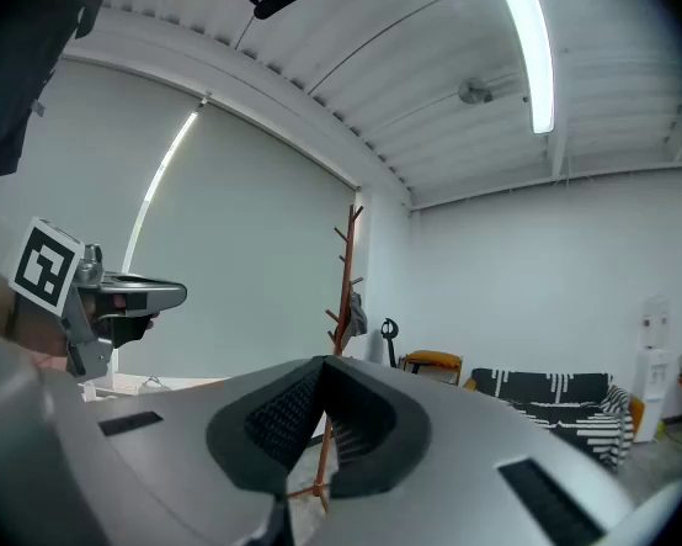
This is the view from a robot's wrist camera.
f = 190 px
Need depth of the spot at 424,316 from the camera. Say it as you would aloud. Two hundred sixty-one centimetres.
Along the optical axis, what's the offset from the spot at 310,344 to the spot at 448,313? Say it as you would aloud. Sixty-four centimetres.
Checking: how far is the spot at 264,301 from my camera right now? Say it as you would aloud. One hundred forty-three centimetres.
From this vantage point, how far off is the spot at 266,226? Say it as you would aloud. One hundred forty-seven centimetres.
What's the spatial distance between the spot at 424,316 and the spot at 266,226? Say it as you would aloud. Two hundred forty centimetres.
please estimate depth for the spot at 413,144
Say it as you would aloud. One hundred ninety centimetres.
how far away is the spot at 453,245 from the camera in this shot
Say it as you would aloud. Two hundred fifty centimetres.
